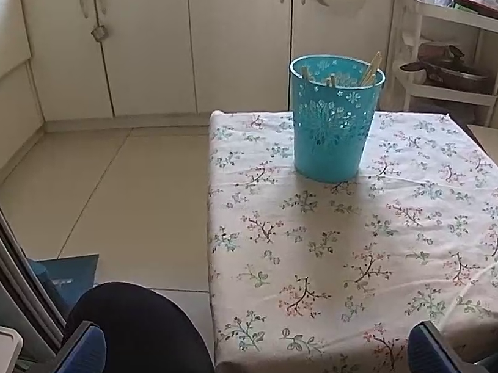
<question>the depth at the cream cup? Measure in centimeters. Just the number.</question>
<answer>not found</answer>
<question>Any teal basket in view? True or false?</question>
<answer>true</answer>
